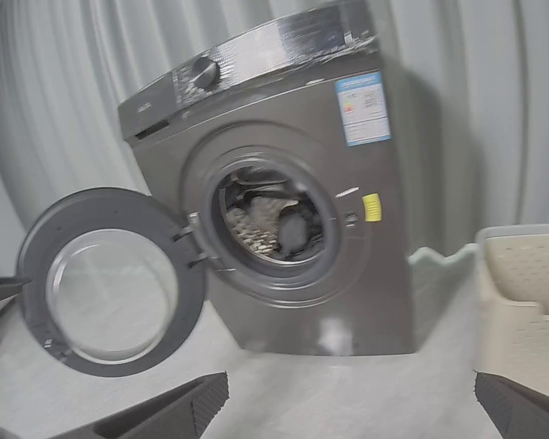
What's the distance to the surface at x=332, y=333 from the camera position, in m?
~0.681 m.
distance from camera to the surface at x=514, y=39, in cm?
~51.6 cm.
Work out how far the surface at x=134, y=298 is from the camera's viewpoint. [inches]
~24.0 in.
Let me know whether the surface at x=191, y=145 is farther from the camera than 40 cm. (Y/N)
Y.
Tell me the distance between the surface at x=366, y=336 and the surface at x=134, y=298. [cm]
~59.4 cm.
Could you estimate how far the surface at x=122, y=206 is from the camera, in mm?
~571 mm.
